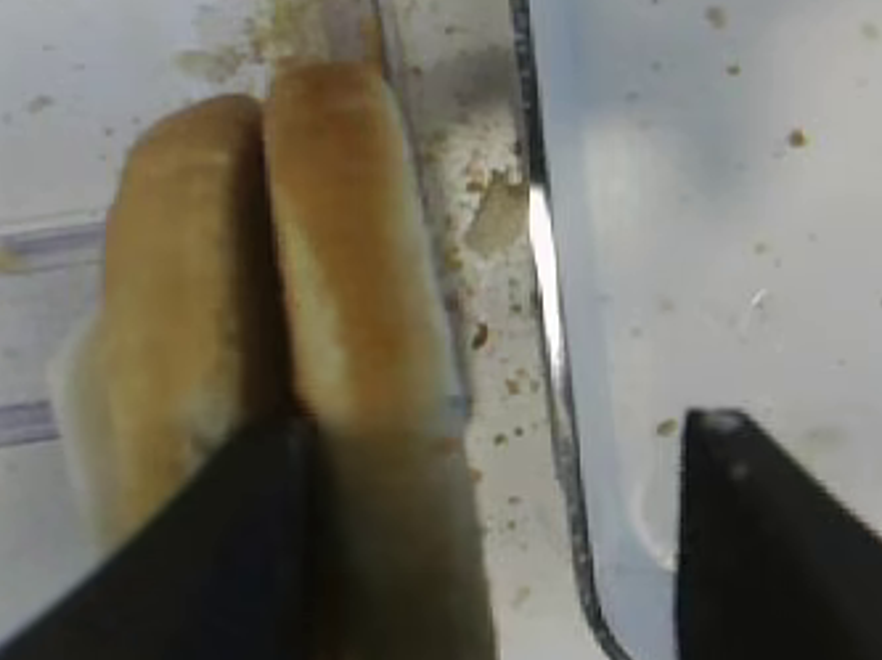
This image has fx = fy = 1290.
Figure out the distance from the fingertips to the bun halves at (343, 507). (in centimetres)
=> 1.5 cm.
